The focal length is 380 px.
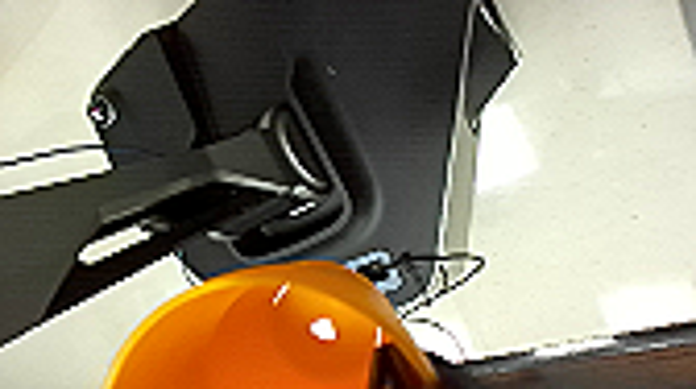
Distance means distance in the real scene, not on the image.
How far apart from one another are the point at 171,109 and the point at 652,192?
31.57 inches

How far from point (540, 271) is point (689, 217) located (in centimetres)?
24.4

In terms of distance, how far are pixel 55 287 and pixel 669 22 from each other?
80.5cm

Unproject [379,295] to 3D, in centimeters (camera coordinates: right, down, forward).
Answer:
(1.3, 4.2, 15.3)

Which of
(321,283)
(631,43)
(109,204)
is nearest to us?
(321,283)

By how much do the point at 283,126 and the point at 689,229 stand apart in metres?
0.682

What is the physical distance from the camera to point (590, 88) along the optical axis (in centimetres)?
61.9

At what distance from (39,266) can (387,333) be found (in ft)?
0.698

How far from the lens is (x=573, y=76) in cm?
62.3

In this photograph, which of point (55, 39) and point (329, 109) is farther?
point (55, 39)

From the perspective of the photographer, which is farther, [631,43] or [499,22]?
[631,43]

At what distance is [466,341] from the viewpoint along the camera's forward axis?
2.695 ft

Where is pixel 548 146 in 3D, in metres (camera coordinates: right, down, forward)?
(0.356, -0.084, 0.661)

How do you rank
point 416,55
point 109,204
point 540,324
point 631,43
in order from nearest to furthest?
point 109,204
point 416,55
point 631,43
point 540,324

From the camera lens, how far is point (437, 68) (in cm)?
41.1

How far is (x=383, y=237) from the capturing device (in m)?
0.464

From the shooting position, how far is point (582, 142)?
64.2 centimetres

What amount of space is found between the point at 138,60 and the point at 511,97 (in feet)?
2.089

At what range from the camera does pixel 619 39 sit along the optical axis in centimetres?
58.9

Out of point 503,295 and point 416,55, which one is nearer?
point 416,55

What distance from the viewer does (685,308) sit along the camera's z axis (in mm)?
647

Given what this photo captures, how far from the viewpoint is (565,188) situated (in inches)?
26.33

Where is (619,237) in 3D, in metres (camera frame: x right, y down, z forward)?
(0.478, 0.077, 0.657)
